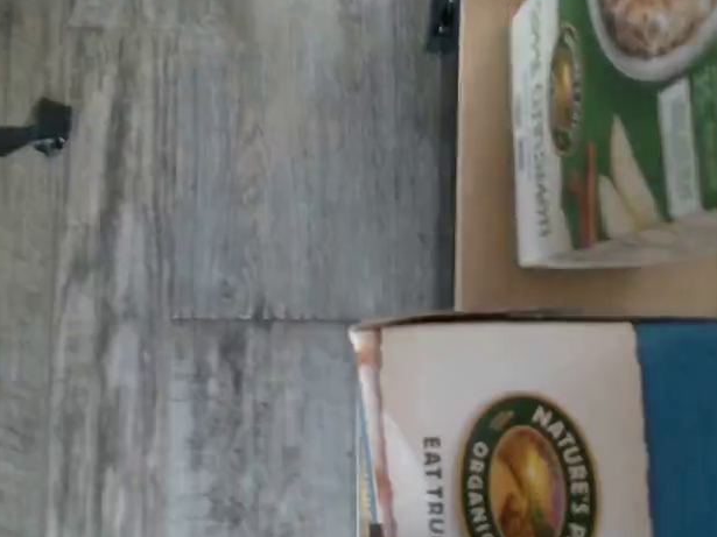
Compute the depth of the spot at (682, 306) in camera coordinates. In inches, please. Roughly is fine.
Approx. 14in
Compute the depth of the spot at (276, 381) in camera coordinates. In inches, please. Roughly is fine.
Approx. 17in
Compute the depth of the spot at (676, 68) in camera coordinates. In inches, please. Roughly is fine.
Approx. 8in
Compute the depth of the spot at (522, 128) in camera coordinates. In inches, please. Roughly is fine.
Approx. 13in
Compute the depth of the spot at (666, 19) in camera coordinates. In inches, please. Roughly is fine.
Approx. 8in
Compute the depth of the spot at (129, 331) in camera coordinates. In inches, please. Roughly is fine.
Approx. 17in
